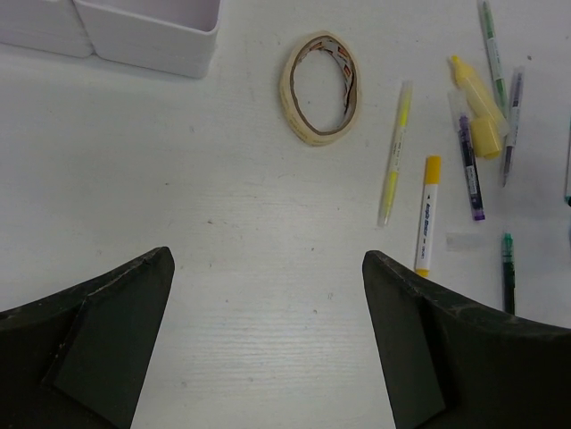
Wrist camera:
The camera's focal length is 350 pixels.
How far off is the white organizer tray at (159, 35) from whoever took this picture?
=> It's 24.5cm away.
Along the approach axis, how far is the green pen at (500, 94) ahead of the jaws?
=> Around 27.6cm to go.
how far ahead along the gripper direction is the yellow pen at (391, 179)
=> Close to 16.5cm.
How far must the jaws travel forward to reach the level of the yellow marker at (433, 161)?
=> 18.9cm in the pointing direction.
